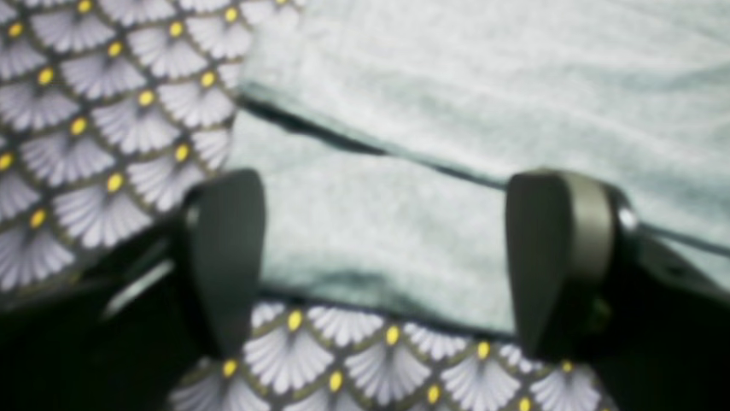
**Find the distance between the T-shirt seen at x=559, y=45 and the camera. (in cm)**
Estimated at 26.7 cm.

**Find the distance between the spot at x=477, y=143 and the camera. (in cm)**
Estimated at 22.1 cm.

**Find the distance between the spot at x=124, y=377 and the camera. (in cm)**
Estimated at 7.0 cm.

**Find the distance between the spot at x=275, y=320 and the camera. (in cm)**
Estimated at 17.8 cm.

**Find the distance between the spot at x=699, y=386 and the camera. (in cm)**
Estimated at 6.1 cm.

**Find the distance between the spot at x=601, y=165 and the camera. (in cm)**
Estimated at 23.1 cm.

